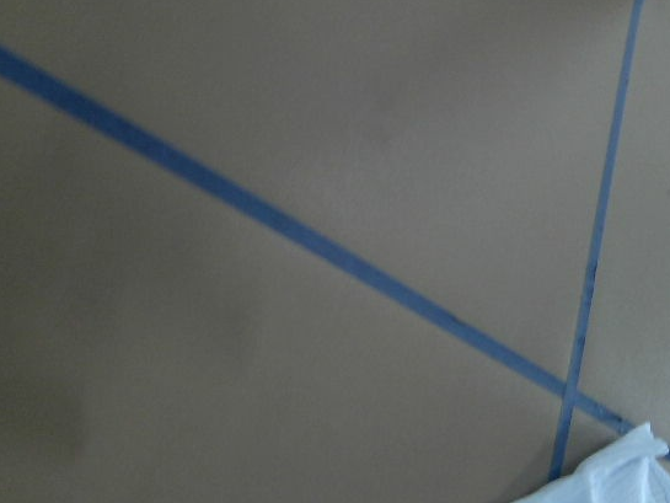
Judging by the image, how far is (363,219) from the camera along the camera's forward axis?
25.7 centimetres

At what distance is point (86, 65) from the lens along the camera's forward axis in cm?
20.1

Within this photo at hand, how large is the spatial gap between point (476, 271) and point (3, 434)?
8.50 inches

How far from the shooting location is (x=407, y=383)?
0.256 m

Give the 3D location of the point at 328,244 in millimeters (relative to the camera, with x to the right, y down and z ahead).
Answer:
(-3, -3, 244)

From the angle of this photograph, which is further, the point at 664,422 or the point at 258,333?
the point at 664,422

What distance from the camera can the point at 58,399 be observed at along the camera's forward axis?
18.0 cm

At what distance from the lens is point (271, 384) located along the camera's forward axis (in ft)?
0.724

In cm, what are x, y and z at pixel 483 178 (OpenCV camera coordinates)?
(7.9, -3.9, 30.7)

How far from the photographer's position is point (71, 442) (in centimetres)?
18.0

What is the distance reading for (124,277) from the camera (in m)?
0.197

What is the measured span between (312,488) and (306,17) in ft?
0.662

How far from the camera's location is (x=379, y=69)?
0.279 meters

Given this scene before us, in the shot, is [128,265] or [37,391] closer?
[37,391]

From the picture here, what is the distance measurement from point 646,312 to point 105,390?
1.110ft

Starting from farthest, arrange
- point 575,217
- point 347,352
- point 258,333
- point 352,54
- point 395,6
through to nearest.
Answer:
point 575,217, point 395,6, point 352,54, point 347,352, point 258,333

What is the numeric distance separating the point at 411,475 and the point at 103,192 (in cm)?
17.4

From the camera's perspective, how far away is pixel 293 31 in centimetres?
25.4

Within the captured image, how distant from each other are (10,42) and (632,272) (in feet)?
1.193

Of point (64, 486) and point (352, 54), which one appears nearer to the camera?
point (64, 486)

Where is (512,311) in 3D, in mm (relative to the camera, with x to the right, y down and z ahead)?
(93, 32, 301)

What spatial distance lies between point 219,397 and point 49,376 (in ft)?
0.189

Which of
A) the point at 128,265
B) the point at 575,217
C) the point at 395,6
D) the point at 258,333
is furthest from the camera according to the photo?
the point at 575,217
